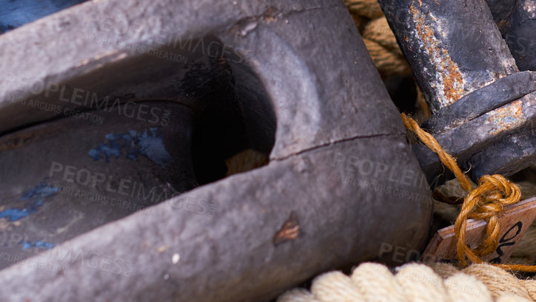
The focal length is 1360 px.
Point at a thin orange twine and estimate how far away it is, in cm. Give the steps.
Position in the image: (482, 208)
Endpoints: (405, 114), (534, 272)
Span in pixels = √((534 − 405)² + (272 − 114)²) = 204 px
Actual span ≈ 7.6 cm
Distance from the camera = focal length × actual span ÷ span in pixels = 1360 × 7.6 ÷ 204 = 50.7 cm
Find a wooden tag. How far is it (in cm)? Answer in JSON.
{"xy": [477, 232], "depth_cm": 51.3}
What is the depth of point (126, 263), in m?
0.43
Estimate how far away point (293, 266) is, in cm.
44.8
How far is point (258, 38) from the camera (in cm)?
46.4
